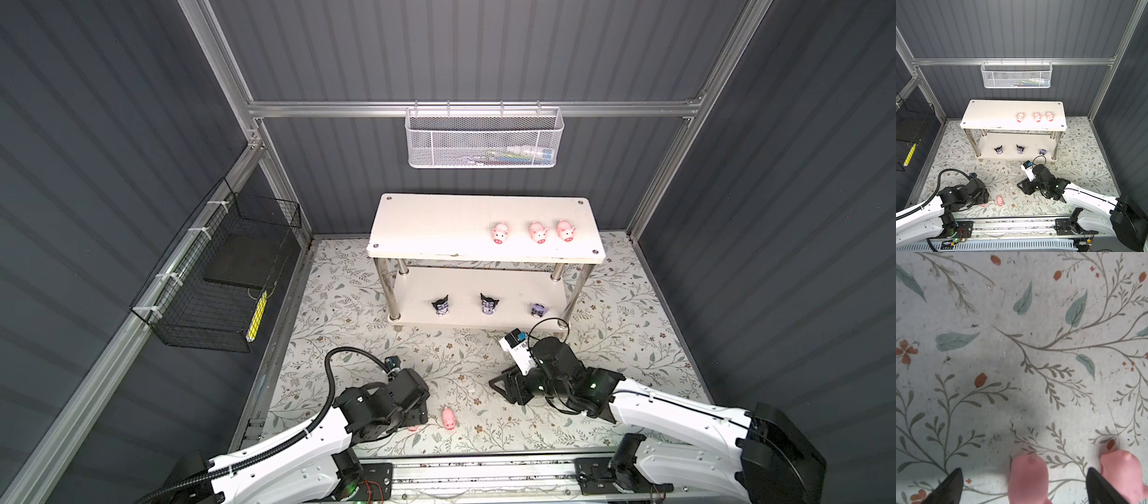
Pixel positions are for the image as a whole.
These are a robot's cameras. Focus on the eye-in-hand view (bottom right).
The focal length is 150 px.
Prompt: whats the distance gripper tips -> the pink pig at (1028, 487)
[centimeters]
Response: 2.0 cm.

